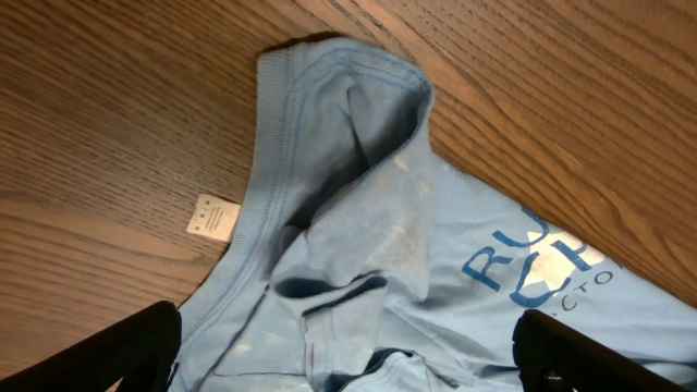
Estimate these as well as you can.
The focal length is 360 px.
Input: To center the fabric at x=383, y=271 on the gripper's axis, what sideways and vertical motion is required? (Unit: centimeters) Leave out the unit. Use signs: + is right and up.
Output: 2.1, -6.0
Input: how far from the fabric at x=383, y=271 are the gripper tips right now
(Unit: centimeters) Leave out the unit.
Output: 11.7
